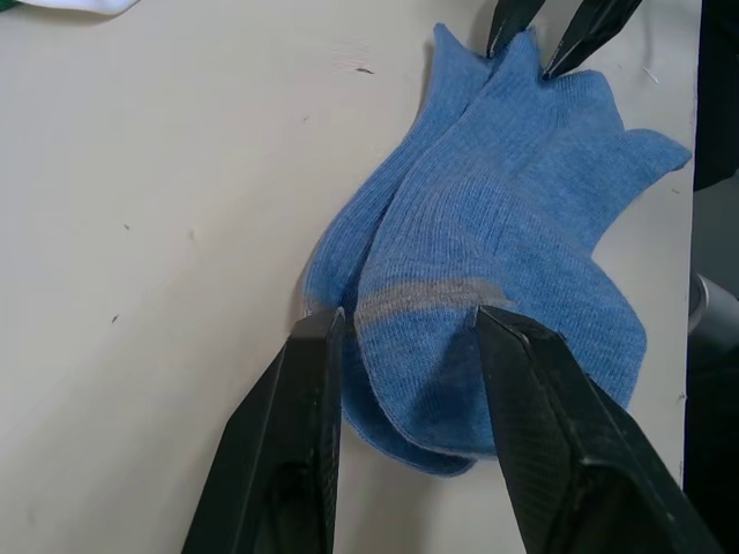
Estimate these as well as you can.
Checking: how far is the surface at <494, 329> from my camera right now?
87 mm
Let me know the depth of the surface at <104, 365>.
115 mm
Is the surface at <238, 446> located more distant from the camera compared to the surface at <68, 456>? Return a boolean.
False
